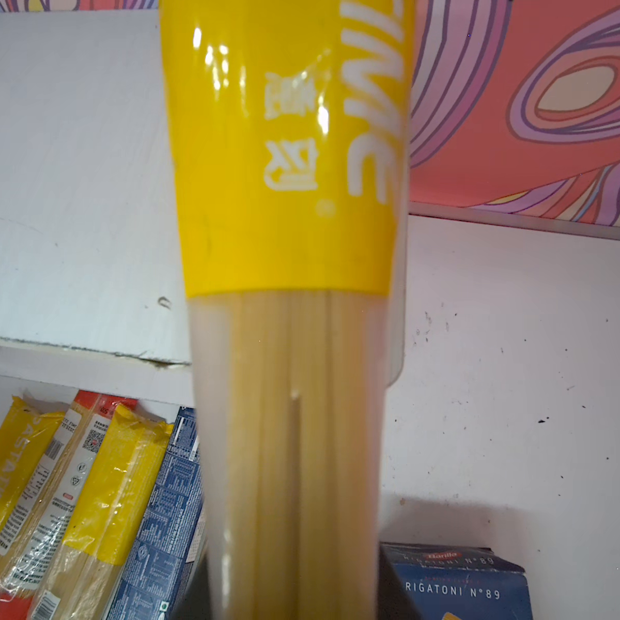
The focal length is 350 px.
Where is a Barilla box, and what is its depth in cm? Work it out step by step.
Pixel: (165, 547)
Opposite edges: (144, 512), (195, 530)
Apparent size = sqrt((195 - 144)^2 + (530 - 512)^2) = 54 px
Physical size ≈ 6.4 cm
Depth = focal length * physical size / apparent size = 350 * 6.4 / 54 = 41.5 cm
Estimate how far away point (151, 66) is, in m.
0.195
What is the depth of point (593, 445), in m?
0.418
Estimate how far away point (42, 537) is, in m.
0.419
